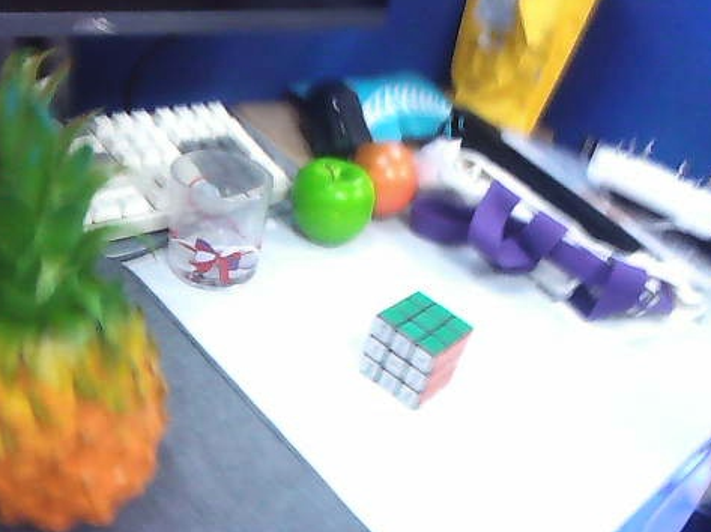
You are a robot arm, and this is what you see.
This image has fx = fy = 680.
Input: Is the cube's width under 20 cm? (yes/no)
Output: Yes
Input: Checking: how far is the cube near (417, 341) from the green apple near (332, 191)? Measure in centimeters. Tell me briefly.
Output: 20 cm
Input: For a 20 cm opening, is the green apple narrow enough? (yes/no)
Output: Yes
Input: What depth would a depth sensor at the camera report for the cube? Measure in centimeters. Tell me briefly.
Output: Maybe 49 cm.
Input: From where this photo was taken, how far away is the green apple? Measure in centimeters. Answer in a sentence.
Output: Its depth is about 62 cm.
